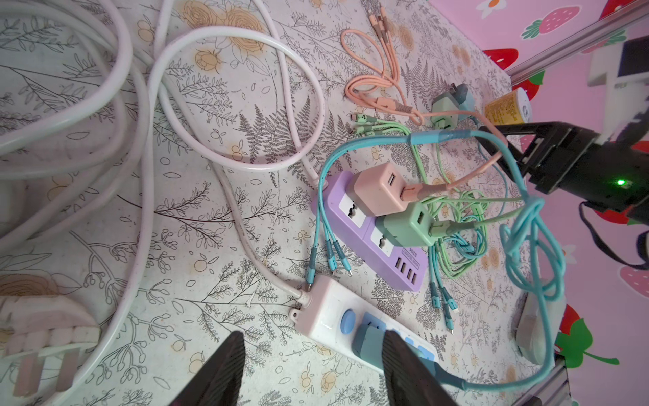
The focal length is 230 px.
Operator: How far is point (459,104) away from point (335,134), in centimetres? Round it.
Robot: approx 29 cm
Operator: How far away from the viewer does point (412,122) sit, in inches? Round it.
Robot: About 14 in from the camera.
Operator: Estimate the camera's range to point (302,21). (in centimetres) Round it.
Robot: The camera is 27 cm from point (302,21).
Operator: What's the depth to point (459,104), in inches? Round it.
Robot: Approximately 16 in.
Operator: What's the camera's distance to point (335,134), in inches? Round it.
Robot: The depth is 11 in.
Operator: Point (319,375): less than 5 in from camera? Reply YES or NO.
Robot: NO
